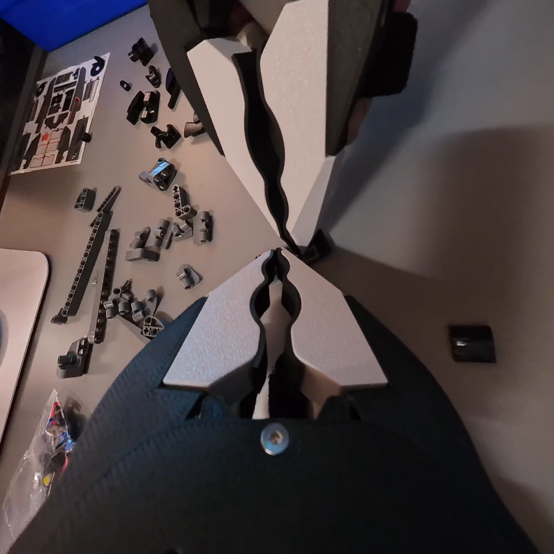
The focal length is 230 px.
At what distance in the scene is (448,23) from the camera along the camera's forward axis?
14.7 centimetres

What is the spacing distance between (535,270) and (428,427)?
112 millimetres

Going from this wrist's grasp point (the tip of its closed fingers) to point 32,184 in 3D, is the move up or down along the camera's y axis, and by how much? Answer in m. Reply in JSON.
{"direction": "up", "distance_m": 0.101}

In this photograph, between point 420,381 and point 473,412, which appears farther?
point 473,412

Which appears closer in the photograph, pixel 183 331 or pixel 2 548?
pixel 183 331

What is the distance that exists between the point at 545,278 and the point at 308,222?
114 millimetres

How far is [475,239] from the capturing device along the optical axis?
0.401 feet

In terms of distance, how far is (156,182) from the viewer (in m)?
0.199

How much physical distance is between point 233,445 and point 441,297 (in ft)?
0.407

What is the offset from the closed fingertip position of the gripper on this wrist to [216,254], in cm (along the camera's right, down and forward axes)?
(-4.6, -0.2, 2.6)

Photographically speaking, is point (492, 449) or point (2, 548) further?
point (2, 548)

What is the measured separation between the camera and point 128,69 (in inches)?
10.41

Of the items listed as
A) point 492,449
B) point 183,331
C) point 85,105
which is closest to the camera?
point 183,331

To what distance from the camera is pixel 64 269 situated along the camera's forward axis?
0.240 m

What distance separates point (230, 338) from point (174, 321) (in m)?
0.023

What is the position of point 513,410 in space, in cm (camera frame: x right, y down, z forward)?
(10.7, 6.0, 10.5)

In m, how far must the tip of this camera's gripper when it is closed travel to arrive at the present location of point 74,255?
0.225

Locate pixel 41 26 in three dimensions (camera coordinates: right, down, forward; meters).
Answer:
(-0.314, -0.333, 0.310)

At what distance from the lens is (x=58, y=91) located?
0.315 m

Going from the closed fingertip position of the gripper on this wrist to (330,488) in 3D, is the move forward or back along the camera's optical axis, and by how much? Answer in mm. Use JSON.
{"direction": "back", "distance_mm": 109}

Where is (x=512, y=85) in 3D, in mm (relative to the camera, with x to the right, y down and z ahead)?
(131, -106, 129)

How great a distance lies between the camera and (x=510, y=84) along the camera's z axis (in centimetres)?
12.9

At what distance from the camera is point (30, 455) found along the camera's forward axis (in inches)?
7.98

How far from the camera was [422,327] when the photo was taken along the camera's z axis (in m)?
0.123

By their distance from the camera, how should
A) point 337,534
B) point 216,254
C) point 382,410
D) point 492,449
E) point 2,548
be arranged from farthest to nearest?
point 2,548 → point 216,254 → point 492,449 → point 382,410 → point 337,534

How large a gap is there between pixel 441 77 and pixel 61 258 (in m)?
0.359

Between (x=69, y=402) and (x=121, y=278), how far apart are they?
11.6 cm
